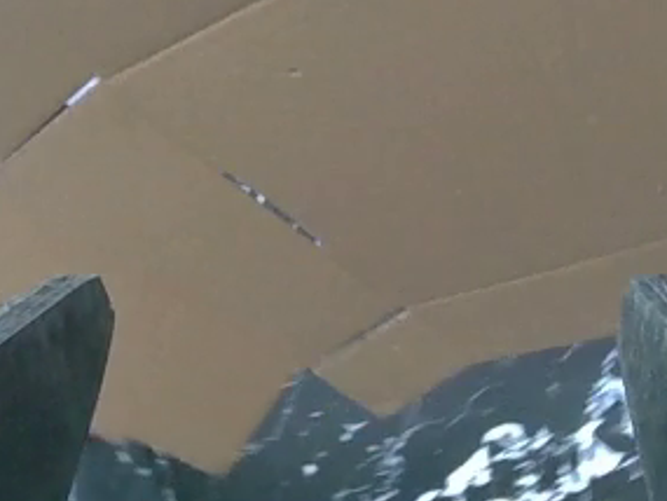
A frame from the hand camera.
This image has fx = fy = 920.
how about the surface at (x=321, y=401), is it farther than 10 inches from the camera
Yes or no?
Yes.

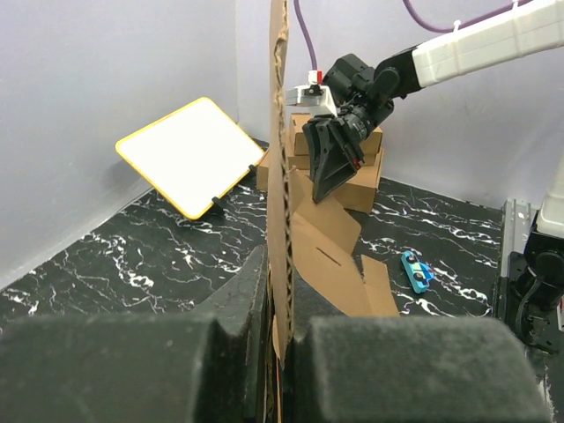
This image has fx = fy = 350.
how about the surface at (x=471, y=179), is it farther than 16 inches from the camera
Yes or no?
Yes.

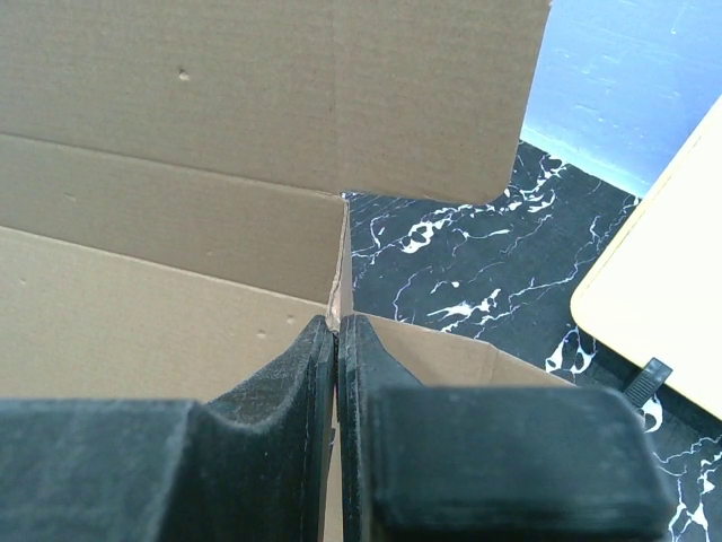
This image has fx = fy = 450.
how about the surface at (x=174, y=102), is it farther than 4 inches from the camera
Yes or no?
Yes.

